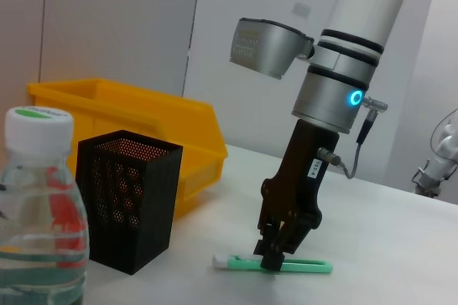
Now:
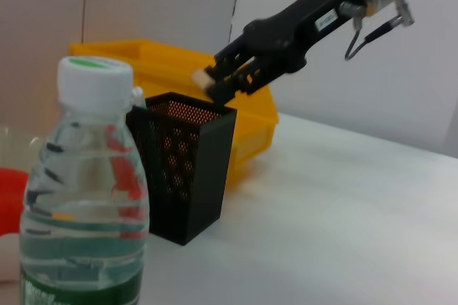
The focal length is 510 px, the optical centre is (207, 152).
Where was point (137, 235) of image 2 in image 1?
[77, 265]
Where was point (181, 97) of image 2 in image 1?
[132, 135]
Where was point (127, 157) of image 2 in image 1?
[67, 193]
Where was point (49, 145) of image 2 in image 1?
out of view
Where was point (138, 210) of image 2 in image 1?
[78, 242]
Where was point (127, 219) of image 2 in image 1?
[67, 250]
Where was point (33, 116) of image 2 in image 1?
out of view
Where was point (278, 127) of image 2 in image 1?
[227, 161]
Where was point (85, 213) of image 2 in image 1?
[29, 245]
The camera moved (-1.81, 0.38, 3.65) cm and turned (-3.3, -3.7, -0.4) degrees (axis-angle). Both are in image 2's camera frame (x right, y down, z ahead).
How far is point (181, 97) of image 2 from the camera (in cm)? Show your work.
Same point in image 1: (132, 135)
Lens distortion: small
Corrected for the turn = (132, 135) rotated by (3.3, 3.7, 0.4) degrees = (165, 105)
Shift in x = 165 - 181 = -16 px
Pixels from centre = 165 - 207 = -42 px
Depth = (focal length * move right - pixels from centre * move ahead) / shift = (510 * (-1.81) - (-42) * 3.65) / (-16) = (-923.1 - (-153.3)) / (-16) = -769.8 / (-16) = 48.1 cm
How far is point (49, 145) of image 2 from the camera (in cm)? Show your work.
Same point in image 1: out of view, so can't triangulate
Estimated depth ≈ 22.6 cm
